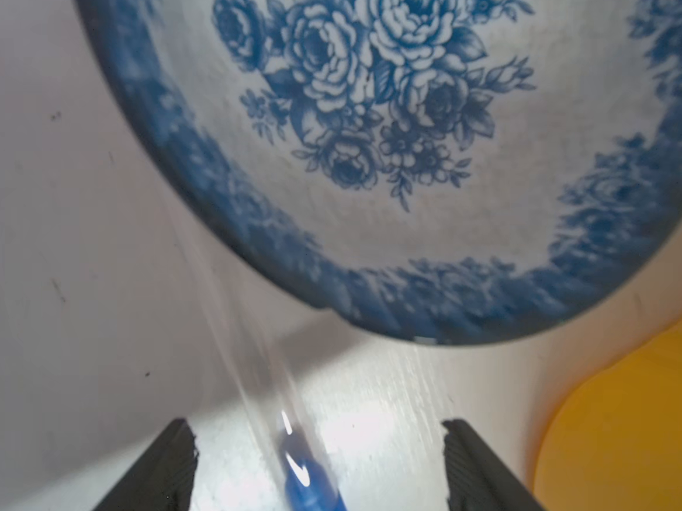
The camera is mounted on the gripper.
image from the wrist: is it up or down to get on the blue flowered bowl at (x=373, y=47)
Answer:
Up.
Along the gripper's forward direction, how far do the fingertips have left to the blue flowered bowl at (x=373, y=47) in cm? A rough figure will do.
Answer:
5 cm.
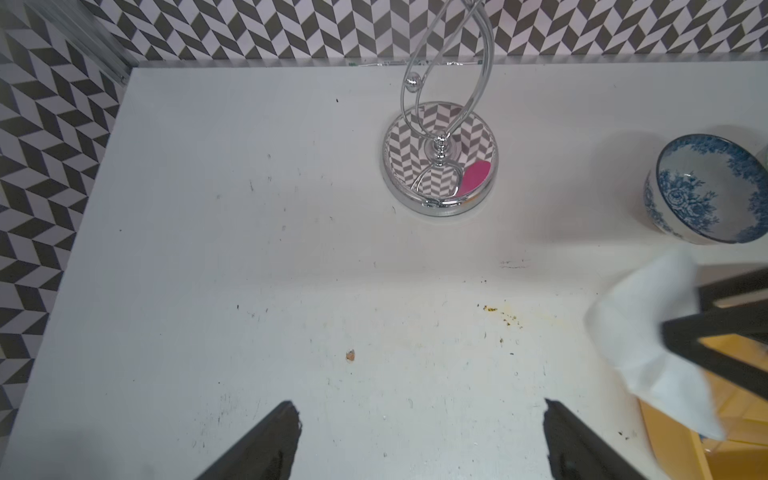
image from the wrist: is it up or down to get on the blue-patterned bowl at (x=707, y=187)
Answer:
Up.
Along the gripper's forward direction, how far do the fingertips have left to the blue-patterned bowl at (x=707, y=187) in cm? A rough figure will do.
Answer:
25 cm.
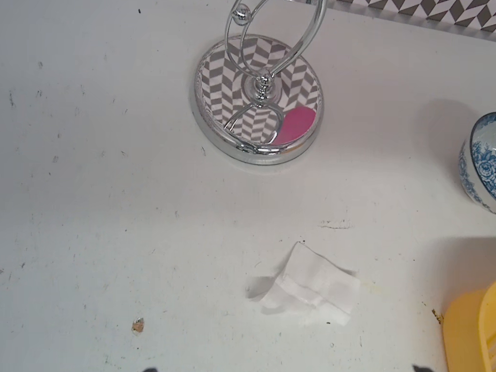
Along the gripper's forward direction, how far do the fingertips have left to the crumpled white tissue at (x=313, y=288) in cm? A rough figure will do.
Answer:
18 cm.
